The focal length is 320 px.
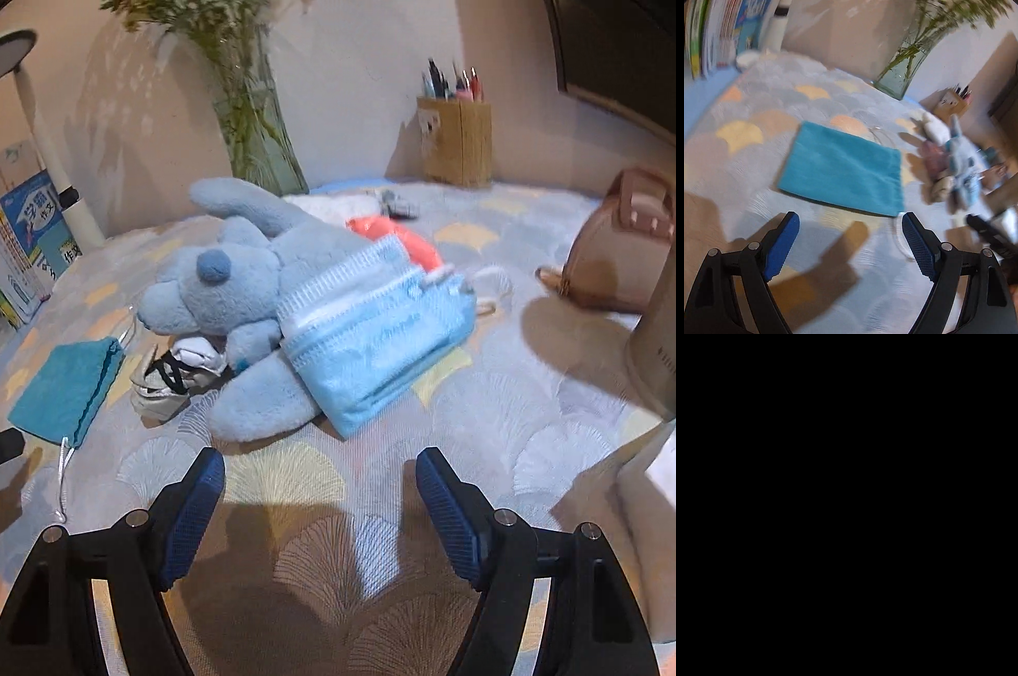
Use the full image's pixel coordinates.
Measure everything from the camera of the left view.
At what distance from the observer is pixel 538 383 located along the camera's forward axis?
13.6 cm

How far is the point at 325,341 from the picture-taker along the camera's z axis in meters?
0.128

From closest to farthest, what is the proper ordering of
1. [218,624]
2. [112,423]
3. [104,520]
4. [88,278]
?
[218,624] < [104,520] < [112,423] < [88,278]

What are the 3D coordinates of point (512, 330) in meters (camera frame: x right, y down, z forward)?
(0.100, -0.006, 0.164)

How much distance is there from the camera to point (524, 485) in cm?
10.4

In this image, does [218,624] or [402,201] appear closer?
[218,624]

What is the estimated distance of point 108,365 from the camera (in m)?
0.185

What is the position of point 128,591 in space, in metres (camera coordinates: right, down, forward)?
(-0.042, 0.050, 0.039)

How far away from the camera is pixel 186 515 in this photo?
0.234 feet

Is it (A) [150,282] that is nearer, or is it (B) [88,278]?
(A) [150,282]

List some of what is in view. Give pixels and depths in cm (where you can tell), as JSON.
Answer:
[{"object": "lamp", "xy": [45, 143]}, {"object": "light blue mask pack", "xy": [377, 333], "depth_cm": 13.2}, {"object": "blue plush toy", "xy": [242, 306], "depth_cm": 14.2}, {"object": "glass vase", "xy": [262, 135]}, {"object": "brown bag", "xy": [627, 244]}, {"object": "pen holder", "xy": [458, 135], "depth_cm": 29.1}]

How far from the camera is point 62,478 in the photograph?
13.0cm

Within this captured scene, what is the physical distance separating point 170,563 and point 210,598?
57 mm

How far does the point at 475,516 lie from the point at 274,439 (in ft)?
0.311

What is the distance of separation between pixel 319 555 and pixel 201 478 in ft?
0.174

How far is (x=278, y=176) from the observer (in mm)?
356

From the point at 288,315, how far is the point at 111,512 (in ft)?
0.445

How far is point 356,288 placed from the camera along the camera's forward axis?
0.457 ft
